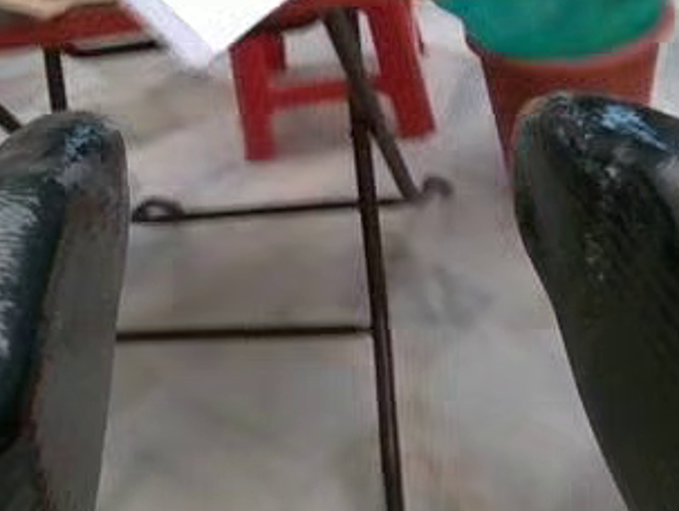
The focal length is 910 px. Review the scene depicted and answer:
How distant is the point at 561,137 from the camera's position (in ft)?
0.289

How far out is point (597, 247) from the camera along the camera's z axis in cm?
7.8

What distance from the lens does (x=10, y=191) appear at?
68mm

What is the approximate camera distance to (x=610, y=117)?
8.7cm

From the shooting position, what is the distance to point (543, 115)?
98mm

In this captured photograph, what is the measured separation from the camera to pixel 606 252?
0.077 meters
